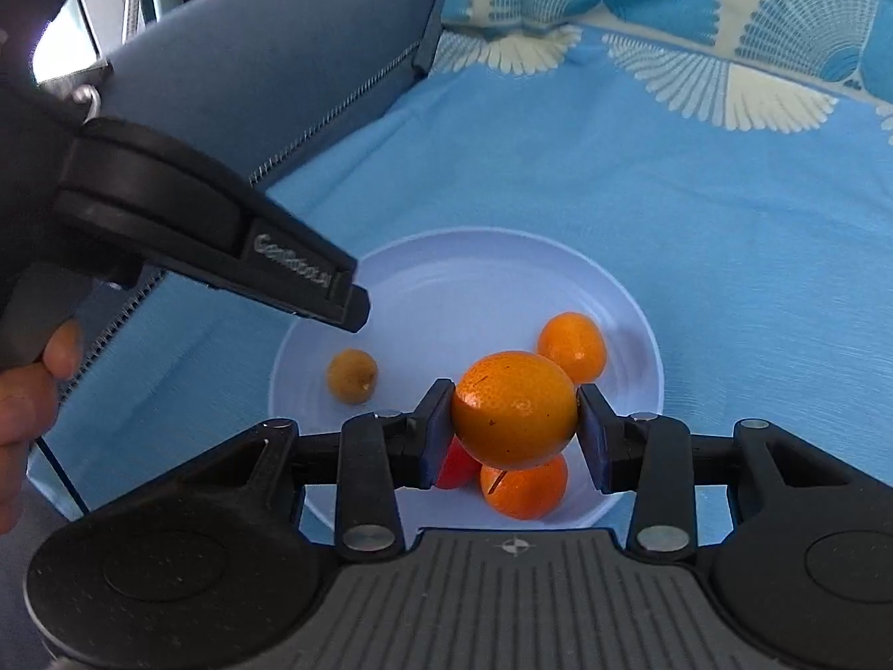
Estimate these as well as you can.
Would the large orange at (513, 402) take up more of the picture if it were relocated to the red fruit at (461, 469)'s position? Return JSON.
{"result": "no"}
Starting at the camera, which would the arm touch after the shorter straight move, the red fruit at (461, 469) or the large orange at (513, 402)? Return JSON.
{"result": "the large orange"}
